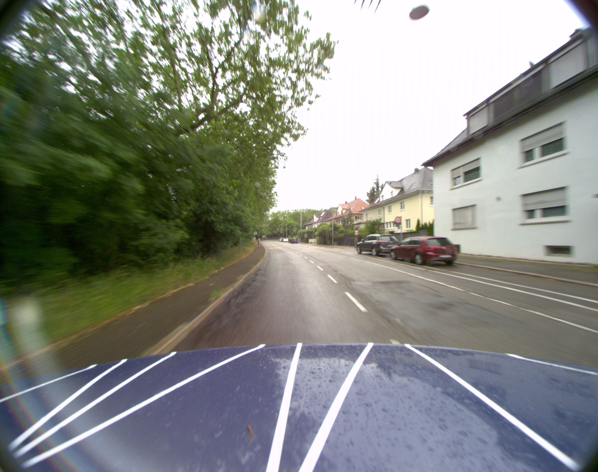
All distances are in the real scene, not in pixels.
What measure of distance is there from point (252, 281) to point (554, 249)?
14.1 meters

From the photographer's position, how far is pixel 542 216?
10.3m

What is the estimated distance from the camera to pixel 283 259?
1608 centimetres

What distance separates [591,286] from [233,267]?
13.2 metres

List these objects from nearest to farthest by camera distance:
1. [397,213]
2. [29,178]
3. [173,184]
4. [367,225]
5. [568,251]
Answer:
[29,178] → [173,184] → [568,251] → [397,213] → [367,225]

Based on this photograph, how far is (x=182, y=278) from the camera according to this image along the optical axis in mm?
7048

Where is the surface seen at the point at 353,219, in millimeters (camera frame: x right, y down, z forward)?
(10792, -3762, 42643)

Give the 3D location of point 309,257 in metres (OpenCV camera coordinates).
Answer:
(0.76, 1.52, 17.06)

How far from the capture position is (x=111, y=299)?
4.85 m

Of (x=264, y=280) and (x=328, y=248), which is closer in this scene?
(x=264, y=280)

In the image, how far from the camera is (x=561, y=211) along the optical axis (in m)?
9.62

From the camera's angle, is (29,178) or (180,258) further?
(180,258)

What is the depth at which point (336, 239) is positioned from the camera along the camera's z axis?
3722 cm

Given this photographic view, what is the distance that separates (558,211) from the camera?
9.64 metres

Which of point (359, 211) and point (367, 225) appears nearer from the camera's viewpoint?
point (367, 225)

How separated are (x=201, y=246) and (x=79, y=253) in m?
5.34

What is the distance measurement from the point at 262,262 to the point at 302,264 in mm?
2856

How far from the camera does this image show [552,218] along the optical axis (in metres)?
9.90

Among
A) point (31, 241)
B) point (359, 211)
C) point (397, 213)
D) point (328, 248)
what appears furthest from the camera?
point (359, 211)

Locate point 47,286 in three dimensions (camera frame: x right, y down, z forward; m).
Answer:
(-5.71, 1.09, 4.74)

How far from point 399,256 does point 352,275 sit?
16.8 feet

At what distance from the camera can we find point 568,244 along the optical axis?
9.17 meters

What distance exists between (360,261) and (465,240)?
25.4 ft
